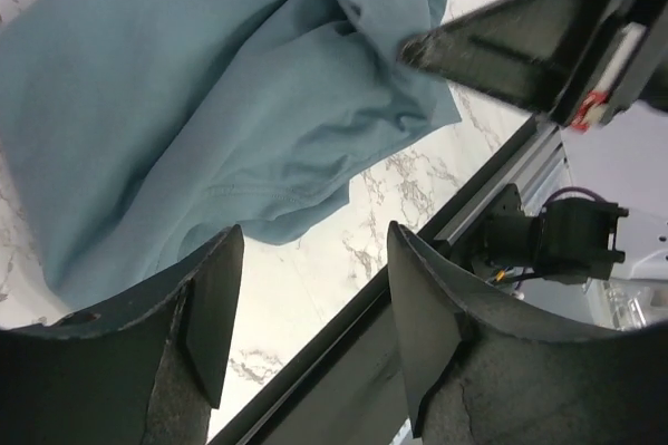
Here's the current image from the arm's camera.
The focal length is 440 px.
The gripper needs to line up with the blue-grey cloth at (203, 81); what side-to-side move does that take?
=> 7.0 cm left
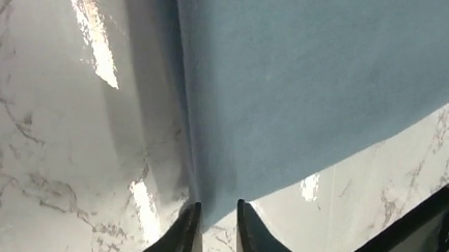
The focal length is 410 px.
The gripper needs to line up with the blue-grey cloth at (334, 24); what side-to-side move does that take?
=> 5.1 cm right
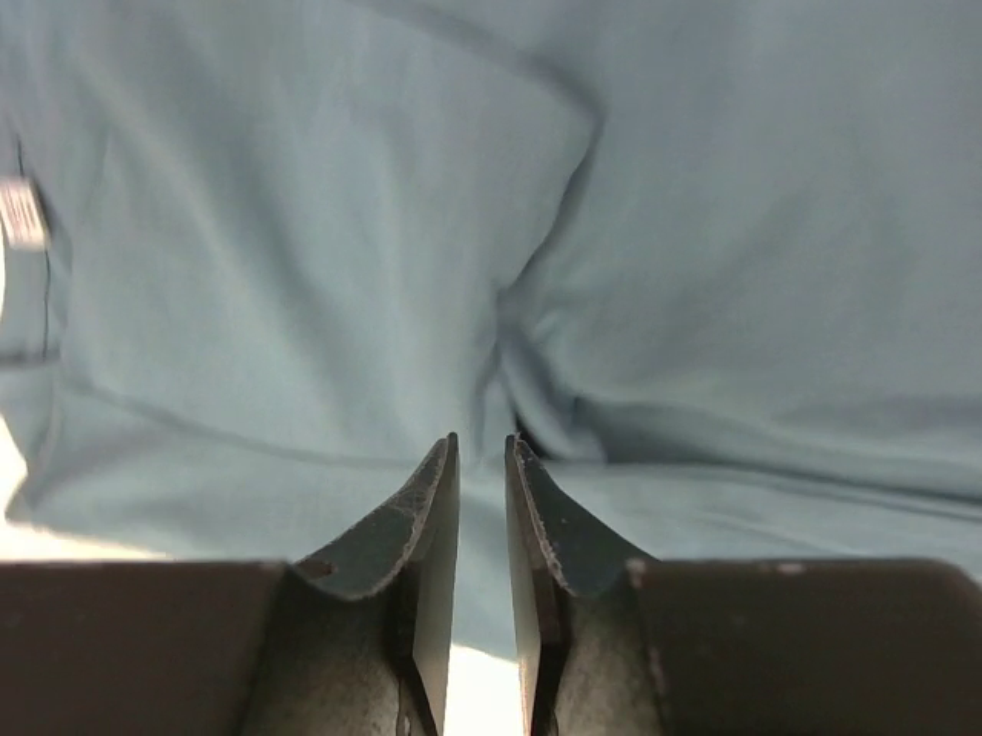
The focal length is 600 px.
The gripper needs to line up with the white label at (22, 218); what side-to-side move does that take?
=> 21.1 cm left
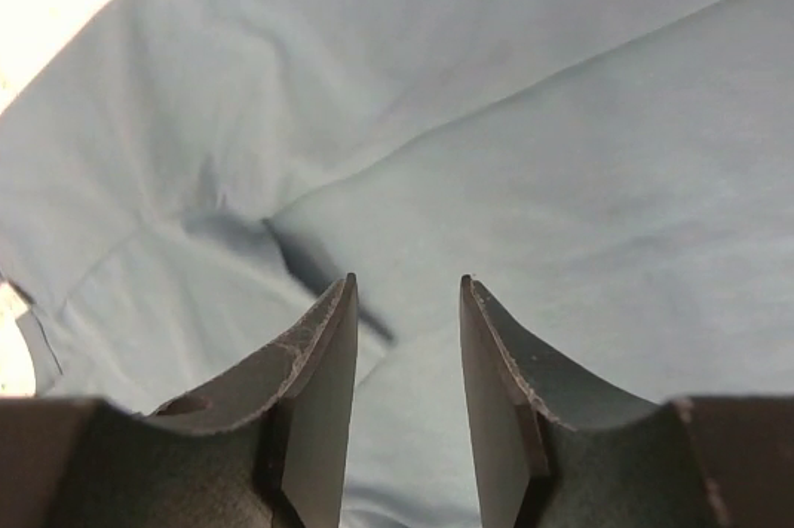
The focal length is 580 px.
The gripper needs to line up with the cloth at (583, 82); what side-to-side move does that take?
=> 7.3 cm right
